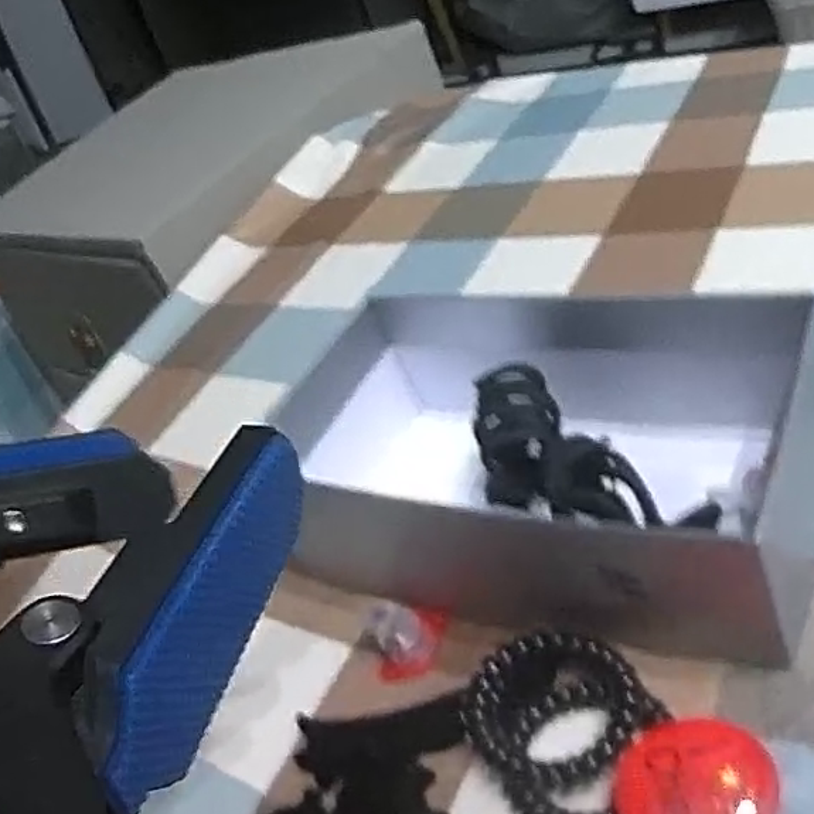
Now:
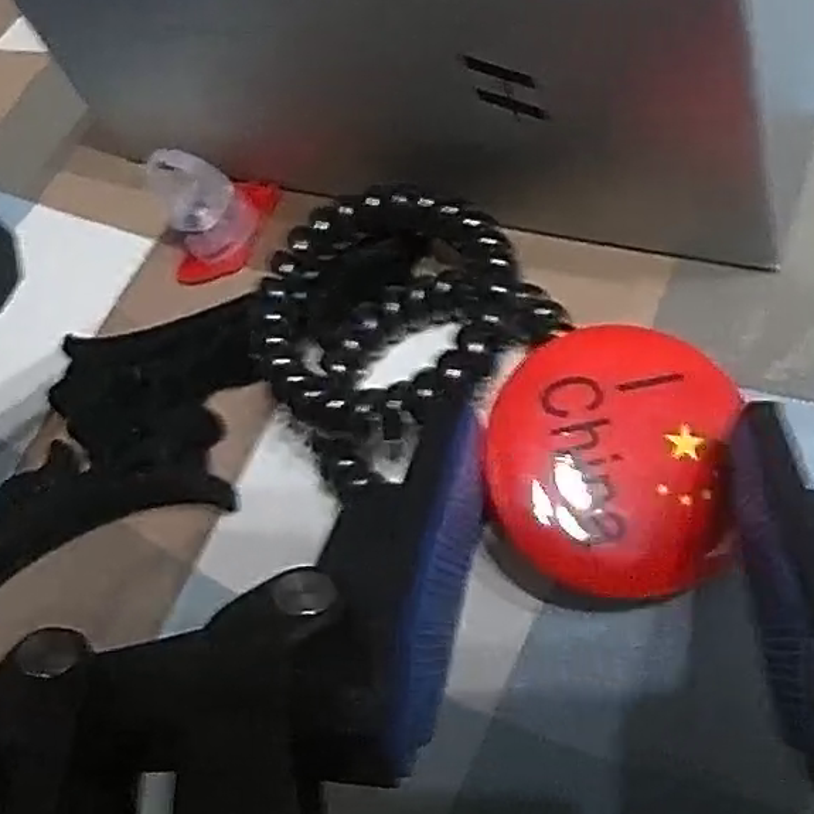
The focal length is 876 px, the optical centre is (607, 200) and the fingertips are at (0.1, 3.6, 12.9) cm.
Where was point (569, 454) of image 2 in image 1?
[666, 790]
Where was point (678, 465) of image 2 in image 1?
[732, 793]
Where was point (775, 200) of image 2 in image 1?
[789, 634]
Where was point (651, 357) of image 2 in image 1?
[714, 734]
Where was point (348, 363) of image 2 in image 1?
[523, 738]
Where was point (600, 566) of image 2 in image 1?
out of view
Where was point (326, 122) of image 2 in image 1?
[484, 582]
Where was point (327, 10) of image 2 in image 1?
[496, 536]
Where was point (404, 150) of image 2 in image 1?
[546, 604]
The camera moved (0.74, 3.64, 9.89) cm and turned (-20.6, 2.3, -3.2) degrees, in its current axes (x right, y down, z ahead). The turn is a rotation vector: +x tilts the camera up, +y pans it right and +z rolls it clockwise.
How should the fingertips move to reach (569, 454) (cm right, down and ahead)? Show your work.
In image 1: (666, 790)
Lens distortion: too large to triangulate
Depth by eye ~ 12.0 cm
Right of the camera = (x - centre x) * depth / focal length = (569 - 607) * 12.0 / 876 = -0.5 cm
Down from the camera = (y - centre y) * depth / focal length = (454 - 200) * 12.0 / 876 = 3.5 cm
Offset = (right, down, depth) - fingertips = (-0.5, 3.5, 12.0) - (0.1, 3.6, 12.9) = (-0.6, -0.1, -0.9) cm
Between the fingers? yes
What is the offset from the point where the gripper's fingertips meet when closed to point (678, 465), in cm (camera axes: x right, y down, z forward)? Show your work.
In image 1: (732, 793)
Lens distortion: too large to triangulate
Depth by eye ~ 11.9 cm
Right of the camera = (x - centre x) * depth / focal length = (678 - 607) * 11.9 / 876 = 1.0 cm
Down from the camera = (y - centre y) * depth / focal length = (465 - 200) * 11.9 / 876 = 3.6 cm
Offset = (right, down, depth) - fingertips = (1.0, 3.6, 11.9) - (0.1, 3.6, 12.9) = (0.9, 0.0, -1.0) cm
Between the fingers? yes
